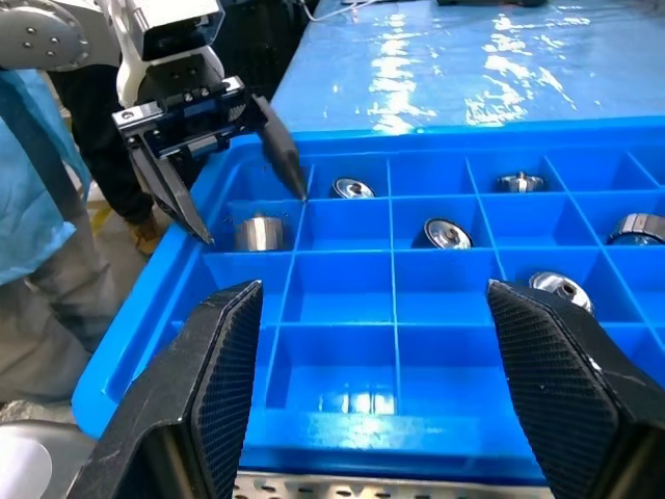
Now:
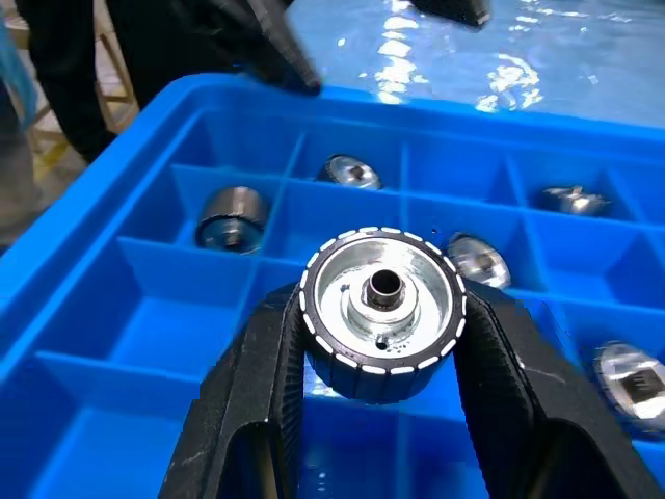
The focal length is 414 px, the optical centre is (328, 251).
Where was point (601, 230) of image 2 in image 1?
[536, 200]
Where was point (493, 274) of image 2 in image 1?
[457, 242]
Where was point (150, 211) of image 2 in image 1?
[218, 235]
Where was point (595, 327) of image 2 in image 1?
[531, 266]
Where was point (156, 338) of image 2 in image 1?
hidden
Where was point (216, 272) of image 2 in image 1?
[268, 267]
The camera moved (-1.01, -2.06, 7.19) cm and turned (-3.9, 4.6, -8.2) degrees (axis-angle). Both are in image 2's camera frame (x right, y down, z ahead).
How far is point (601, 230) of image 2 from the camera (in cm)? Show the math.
Match in image 1: (536, 200)
Lens distortion: small
Without the rotation = (536, 200) rotated by (3.9, -4.6, 8.2) degrees = (504, 201)
Shift in x = 504 - 601 = -97 px
Pixels from centre = 504 - 328 = 176 px
Depth = (focal length * move right - pixels from centre * move ahead) / shift = (414 * (-1.01) - 176 * 7.19) / (-97) = (-418.14 - 1265.44) / (-97) = -1683.58 / (-97) = 17.4 cm
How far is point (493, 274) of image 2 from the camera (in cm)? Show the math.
Match in image 1: (457, 242)
Lens distortion: small
Without the rotation = (457, 242) rotated by (3.9, -4.6, 8.2) degrees = (424, 230)
Shift in x = 424 - 493 = -69 px
Pixels from centre = 424 - 328 = 96 px
Depth = (focal length * move right - pixels from centre * move ahead) / shift = (414 * (-1.01) - 96 * 7.19) / (-69) = (-418.14 - 690.24) / (-69) = -1108.38 / (-69) = 16.1 cm
